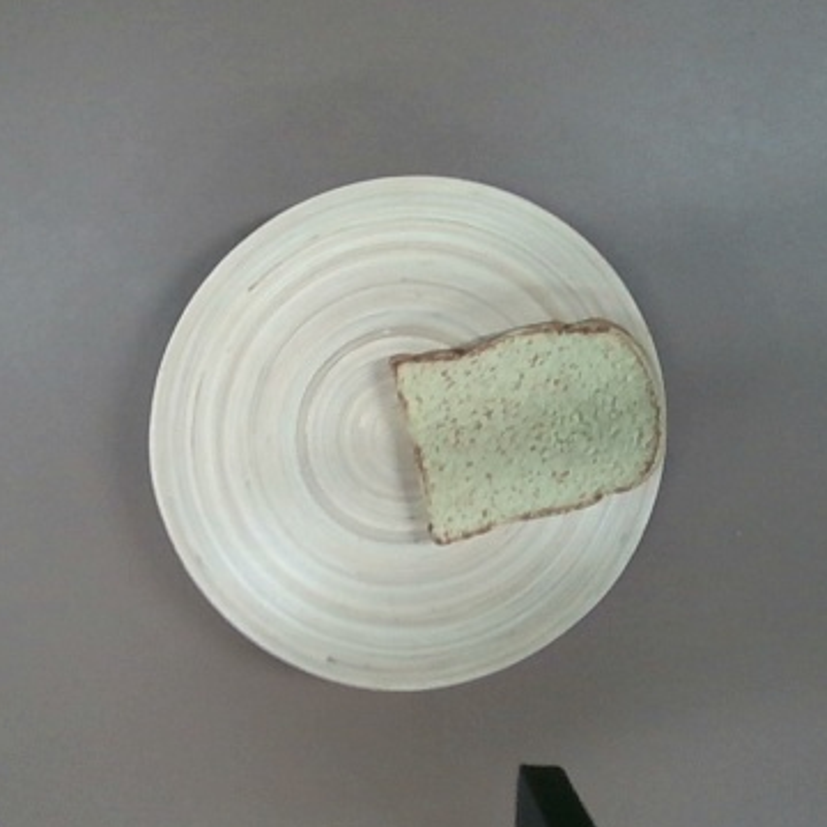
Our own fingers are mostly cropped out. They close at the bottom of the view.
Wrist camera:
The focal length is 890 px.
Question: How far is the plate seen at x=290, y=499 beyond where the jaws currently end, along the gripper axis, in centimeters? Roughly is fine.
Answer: Along where the gripper points, the separation between its tips and the plate seen at x=290, y=499 is 39 cm.

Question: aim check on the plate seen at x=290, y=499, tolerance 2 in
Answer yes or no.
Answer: yes

